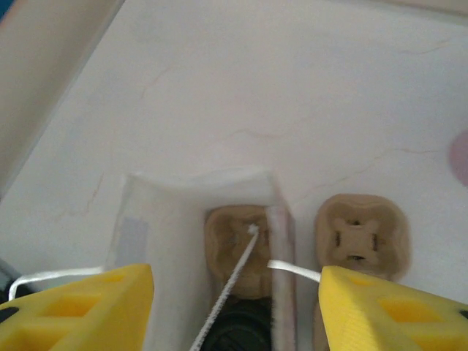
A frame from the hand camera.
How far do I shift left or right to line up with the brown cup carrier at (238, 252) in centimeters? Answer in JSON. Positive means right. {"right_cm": 0.4}
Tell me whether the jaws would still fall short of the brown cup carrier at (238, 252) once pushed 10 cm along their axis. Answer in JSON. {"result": true}
